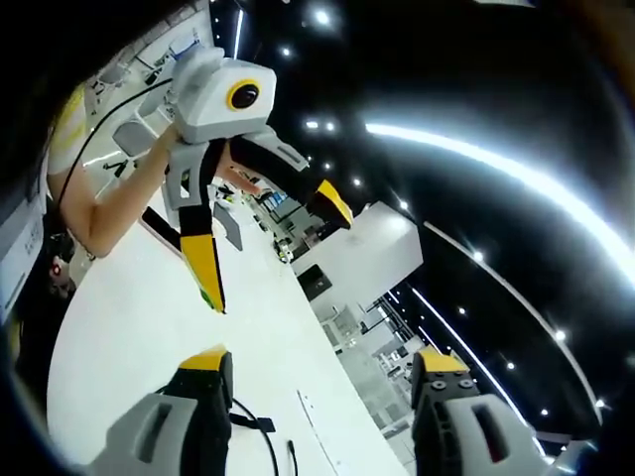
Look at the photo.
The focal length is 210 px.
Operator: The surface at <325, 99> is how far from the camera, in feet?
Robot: 11.2
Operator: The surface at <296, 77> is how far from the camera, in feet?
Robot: 11.6
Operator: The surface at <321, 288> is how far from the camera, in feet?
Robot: 9.7
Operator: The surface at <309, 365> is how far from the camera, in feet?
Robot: 2.5
